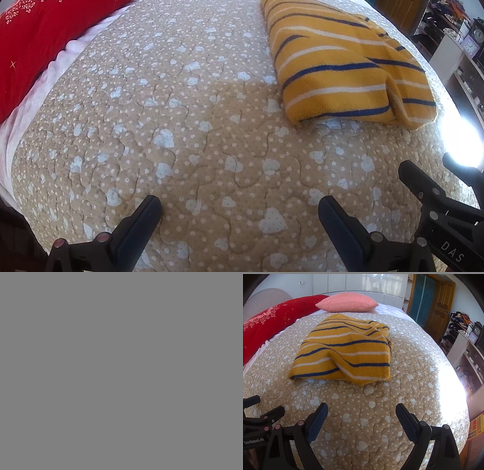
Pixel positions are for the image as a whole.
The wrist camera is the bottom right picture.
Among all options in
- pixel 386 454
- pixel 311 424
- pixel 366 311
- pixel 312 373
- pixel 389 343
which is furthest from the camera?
pixel 366 311

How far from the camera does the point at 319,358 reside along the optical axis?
0.448ft

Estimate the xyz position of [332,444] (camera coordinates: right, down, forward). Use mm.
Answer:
(-41, 94, 101)

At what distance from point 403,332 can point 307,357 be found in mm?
362

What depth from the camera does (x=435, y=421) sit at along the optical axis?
0.118 meters

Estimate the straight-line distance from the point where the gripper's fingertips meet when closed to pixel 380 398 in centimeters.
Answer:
3.6

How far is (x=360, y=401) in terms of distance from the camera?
0.472 ft

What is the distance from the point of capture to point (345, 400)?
144 millimetres

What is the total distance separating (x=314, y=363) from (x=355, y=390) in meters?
0.083

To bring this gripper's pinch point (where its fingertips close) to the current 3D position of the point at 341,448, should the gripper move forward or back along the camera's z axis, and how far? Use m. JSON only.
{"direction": "back", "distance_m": 0.030}

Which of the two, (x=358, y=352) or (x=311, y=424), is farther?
(x=358, y=352)

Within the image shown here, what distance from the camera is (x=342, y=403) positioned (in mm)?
140

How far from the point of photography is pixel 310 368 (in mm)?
136

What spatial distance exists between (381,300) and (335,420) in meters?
2.152

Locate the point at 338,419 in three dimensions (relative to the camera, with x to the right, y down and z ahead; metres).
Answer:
(-0.035, 0.061, 0.123)

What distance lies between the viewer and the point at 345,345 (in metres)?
0.161

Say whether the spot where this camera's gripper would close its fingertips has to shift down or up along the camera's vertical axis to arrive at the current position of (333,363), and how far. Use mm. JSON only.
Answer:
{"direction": "up", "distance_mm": 58}

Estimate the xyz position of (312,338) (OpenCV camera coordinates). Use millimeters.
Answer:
(-109, -87, 169)

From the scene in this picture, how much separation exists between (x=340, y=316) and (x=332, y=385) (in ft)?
0.906

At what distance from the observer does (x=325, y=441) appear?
0.334ft

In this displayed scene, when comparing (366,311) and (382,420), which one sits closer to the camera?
(382,420)

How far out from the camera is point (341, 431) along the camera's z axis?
0.113 meters

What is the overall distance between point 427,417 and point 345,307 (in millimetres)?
659

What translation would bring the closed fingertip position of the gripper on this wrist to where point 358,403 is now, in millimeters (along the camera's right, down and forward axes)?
(-7, 4, 13)

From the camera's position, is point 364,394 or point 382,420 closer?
point 382,420

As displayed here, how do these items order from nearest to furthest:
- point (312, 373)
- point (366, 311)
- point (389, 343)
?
point (312, 373) < point (389, 343) < point (366, 311)

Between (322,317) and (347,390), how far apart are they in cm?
51.0
